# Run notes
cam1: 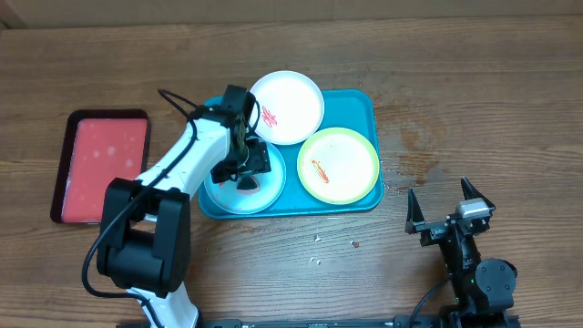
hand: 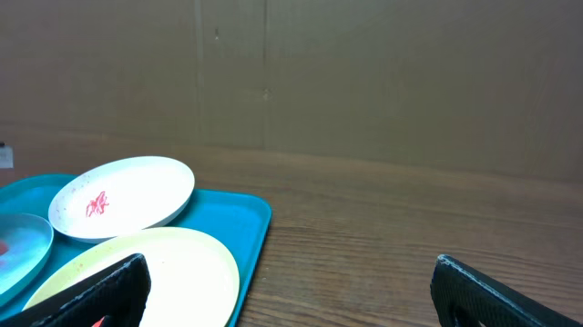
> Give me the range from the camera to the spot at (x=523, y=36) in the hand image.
Roughly 19.4 inches
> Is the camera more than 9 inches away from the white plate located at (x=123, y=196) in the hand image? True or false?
True
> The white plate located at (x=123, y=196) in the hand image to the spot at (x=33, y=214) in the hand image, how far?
Roughly 4.2 inches
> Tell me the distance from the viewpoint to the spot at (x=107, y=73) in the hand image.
Roughly 26.1 inches
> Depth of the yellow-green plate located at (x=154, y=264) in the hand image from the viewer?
Roughly 13.3 inches
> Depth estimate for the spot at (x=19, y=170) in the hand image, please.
Roughly 21.2 inches
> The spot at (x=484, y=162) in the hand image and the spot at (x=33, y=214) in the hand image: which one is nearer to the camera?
The spot at (x=33, y=214) in the hand image
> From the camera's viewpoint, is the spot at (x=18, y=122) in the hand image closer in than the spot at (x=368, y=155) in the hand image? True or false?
False
